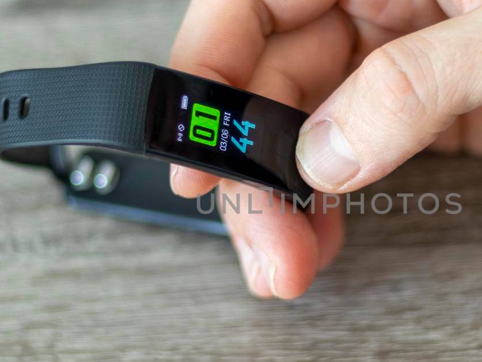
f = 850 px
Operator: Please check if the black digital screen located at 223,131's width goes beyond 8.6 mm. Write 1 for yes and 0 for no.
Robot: 1
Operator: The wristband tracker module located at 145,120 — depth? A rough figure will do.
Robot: 195 mm
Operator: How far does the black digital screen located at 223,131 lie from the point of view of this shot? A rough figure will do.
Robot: 206 mm
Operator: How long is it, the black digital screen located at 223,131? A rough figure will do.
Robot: 44 mm
